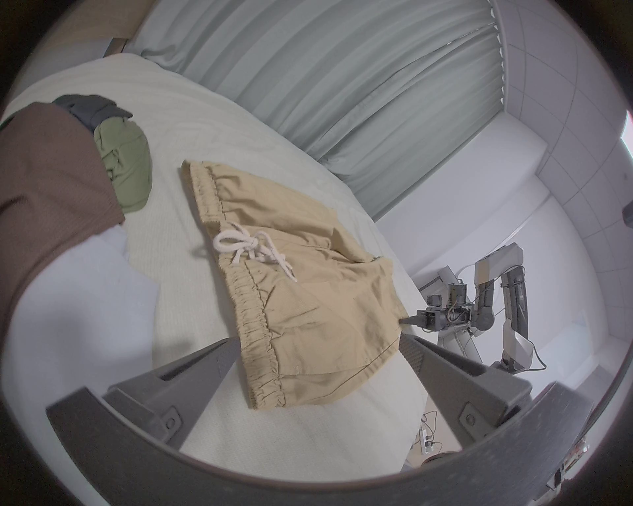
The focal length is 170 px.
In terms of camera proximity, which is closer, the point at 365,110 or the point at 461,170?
the point at 365,110

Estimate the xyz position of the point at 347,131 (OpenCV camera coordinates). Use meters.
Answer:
(0.239, -0.919, 1.113)

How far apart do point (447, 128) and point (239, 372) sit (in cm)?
235.7

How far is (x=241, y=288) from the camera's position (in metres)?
0.153

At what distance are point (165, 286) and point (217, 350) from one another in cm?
9.2

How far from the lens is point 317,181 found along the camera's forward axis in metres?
0.757

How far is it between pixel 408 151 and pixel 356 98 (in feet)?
2.731

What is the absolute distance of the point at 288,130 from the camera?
3.379 ft

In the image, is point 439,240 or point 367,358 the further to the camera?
point 439,240

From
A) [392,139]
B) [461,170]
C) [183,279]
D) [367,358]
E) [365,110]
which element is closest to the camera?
[183,279]

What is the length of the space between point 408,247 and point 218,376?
2318mm

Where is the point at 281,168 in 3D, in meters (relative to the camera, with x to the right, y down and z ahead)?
(-0.111, -0.267, 0.498)

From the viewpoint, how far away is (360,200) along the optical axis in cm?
190.1

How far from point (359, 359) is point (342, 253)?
0.208 meters

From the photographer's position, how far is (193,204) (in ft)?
0.591

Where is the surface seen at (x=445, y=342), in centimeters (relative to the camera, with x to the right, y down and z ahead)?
(171.7, 118.6, 176.5)

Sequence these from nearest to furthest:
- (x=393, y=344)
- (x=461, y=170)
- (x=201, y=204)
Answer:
1. (x=201, y=204)
2. (x=393, y=344)
3. (x=461, y=170)

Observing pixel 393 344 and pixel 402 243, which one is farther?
pixel 402 243

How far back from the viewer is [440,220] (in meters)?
1.805

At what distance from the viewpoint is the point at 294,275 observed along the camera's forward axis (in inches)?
9.32

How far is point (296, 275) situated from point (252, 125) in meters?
0.770

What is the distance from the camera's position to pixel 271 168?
1.447 ft

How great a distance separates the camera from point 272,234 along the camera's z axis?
0.231 m
